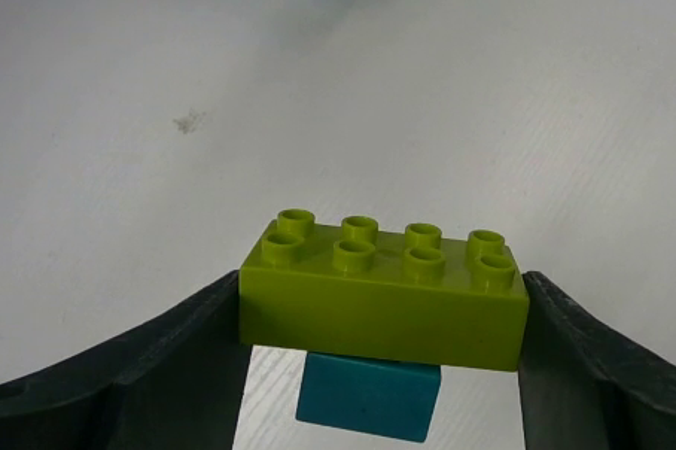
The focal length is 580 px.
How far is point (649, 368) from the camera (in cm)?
8.6
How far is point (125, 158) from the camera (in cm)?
34.8
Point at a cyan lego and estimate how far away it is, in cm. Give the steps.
Location: (383, 398)
Opposite edges: (303, 382), (433, 405)
Size in pixels = √((433 − 303)² + (405 − 382)²) = 132 px
True size ≈ 3.1 cm
Depth = focal length × true size ÷ size in pixels = 580 × 3.1 ÷ 132 = 13.6 cm
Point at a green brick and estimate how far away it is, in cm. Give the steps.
Location: (361, 289)
Opposite edges: (240, 273), (527, 305)
Size in pixels = √((527 − 240)² + (305 − 273)²) = 289 px
True size ≈ 6.2 cm
Depth = focal length × true size ÷ size in pixels = 580 × 6.2 ÷ 289 = 12.4 cm
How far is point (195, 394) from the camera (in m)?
0.107
